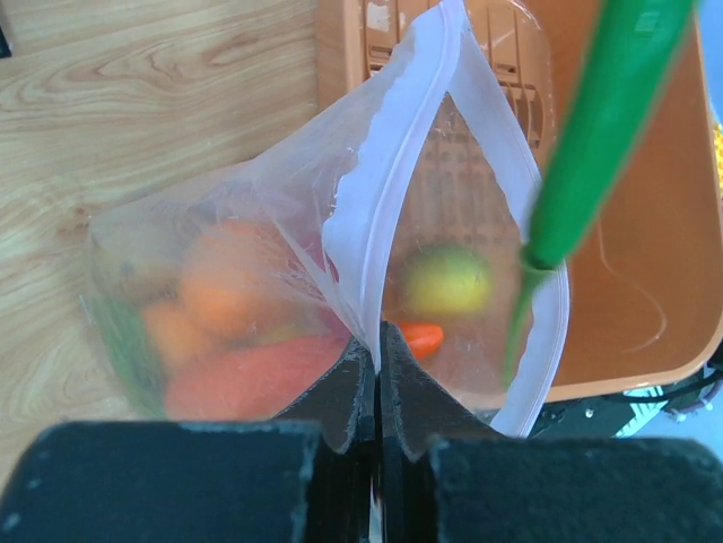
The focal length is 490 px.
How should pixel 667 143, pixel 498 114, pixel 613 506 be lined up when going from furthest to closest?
pixel 667 143 > pixel 498 114 > pixel 613 506

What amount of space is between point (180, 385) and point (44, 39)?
0.911ft

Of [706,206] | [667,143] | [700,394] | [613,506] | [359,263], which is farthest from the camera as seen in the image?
[700,394]

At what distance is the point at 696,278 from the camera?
0.35m

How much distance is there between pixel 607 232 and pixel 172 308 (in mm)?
385

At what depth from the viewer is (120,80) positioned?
15.19 inches

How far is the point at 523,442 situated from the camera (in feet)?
0.11

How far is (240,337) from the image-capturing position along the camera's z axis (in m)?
0.35

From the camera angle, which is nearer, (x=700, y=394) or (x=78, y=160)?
(x=78, y=160)

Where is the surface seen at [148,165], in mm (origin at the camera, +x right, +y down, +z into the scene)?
(-165, -82, 386)

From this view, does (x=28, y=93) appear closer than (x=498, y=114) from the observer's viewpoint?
No

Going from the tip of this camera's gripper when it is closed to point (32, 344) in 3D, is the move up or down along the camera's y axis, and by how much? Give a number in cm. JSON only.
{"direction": "down", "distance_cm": 3.2}

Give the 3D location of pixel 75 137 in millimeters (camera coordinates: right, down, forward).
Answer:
(-214, -100, 372)

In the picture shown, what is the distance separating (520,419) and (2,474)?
0.35m

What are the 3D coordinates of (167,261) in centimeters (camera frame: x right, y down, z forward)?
(-14.7, -0.7, 37.7)

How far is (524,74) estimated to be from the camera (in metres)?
0.48

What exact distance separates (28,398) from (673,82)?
530 millimetres

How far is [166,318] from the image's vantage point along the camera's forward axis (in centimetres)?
37.2

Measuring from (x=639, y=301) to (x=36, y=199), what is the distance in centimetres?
47.2

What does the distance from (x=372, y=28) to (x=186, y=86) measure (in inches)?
6.58

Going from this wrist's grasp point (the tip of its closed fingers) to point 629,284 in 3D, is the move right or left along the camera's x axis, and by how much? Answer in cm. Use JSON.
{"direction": "right", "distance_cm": 22.6}

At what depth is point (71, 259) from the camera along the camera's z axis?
1.189 feet

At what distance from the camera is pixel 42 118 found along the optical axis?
367 millimetres

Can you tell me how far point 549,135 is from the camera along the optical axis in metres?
0.48

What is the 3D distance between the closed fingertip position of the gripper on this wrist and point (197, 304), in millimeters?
251

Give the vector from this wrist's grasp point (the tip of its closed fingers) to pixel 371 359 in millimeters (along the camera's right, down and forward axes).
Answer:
(-3, 2, -35)

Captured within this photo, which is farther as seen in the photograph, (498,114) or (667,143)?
(667,143)
